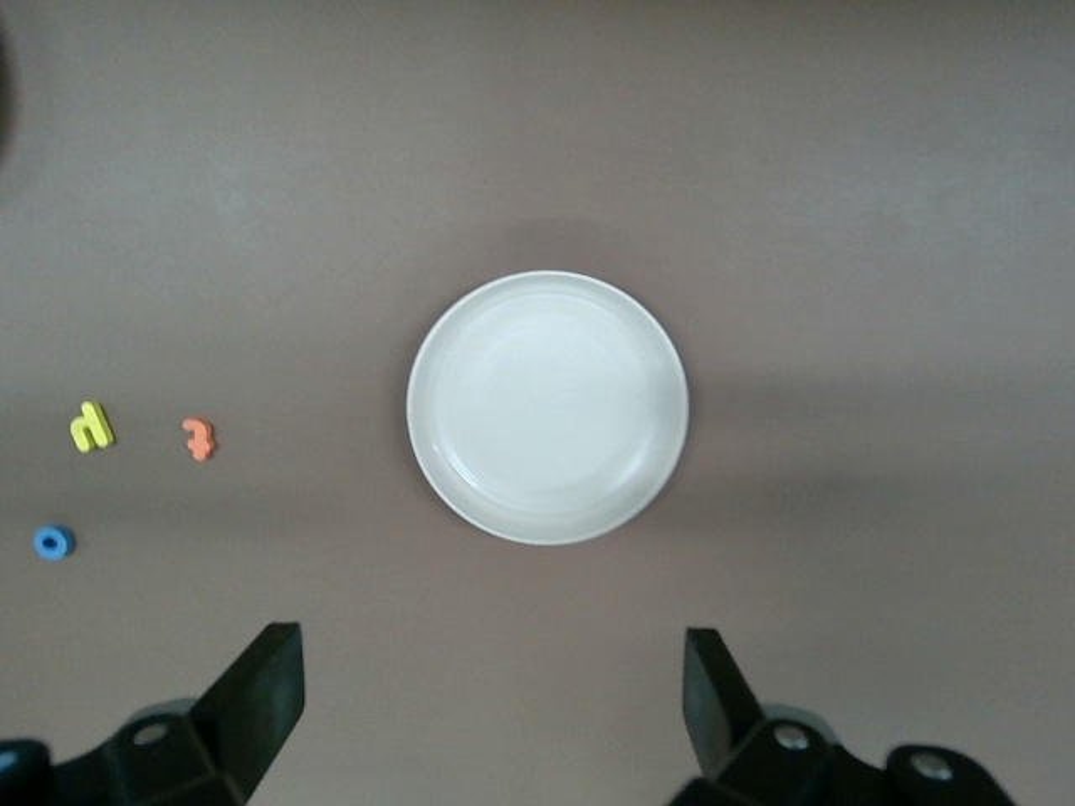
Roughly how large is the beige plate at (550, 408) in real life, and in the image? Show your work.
Physical span ≈ 20.0 cm
Edge pixels: (407, 408), (689, 408)
Span in the image = 689 - 407 = 282 px
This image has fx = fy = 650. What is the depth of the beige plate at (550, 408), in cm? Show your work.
Distance = focal length × physical span / span in the image = 650 × 20.0 / 282 = 46.1 cm
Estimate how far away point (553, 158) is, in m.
0.45
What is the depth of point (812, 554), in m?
0.51
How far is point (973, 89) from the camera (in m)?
0.45
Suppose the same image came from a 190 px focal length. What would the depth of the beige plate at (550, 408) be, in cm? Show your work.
Distance = focal length × physical span / span in the image = 190 × 20.0 / 282 = 13.5 cm
